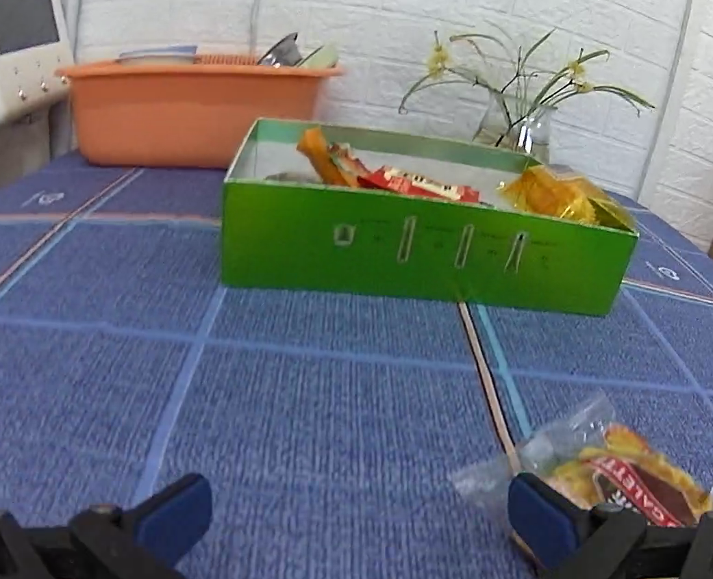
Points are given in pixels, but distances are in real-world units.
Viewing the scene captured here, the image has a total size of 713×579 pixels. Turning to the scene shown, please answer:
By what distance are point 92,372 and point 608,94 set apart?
0.800 metres

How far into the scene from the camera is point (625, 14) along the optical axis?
25.12 inches

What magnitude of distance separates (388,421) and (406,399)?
0.76 inches

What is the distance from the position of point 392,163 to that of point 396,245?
0.669 ft

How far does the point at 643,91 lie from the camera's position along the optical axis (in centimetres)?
69.7

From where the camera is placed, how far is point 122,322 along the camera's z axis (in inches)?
10.37

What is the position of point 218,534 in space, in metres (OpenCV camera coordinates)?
(-0.050, 0.085, 0.160)

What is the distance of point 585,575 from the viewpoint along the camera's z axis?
0.066m

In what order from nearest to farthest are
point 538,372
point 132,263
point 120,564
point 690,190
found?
1. point 120,564
2. point 538,372
3. point 132,263
4. point 690,190

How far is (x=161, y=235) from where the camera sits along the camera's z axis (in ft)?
1.206

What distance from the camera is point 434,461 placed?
205mm

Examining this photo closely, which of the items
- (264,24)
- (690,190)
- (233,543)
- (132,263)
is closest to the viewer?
(233,543)

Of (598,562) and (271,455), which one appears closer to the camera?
(598,562)

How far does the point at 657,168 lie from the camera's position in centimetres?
75.4

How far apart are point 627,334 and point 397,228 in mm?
187

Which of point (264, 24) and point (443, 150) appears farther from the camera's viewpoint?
point (264, 24)

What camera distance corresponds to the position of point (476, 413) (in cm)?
23.6

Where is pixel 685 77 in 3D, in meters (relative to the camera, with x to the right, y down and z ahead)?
(0.536, -0.376, 0.670)

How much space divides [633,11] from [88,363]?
0.848 metres

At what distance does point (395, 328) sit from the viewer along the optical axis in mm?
294

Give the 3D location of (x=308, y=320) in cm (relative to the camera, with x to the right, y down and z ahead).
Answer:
(-2.7, 1.7, 28.9)

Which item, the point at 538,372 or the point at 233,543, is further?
the point at 538,372

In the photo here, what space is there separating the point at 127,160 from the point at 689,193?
0.890 m
